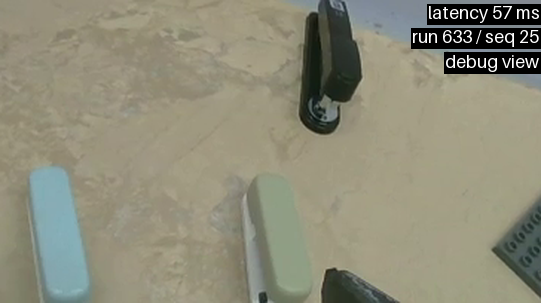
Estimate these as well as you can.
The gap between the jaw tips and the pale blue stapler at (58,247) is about 22 centimeters.
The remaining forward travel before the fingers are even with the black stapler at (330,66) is 32 centimeters.
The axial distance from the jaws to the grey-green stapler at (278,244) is 15 centimeters.
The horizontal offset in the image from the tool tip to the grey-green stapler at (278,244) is 7 centimeters right.
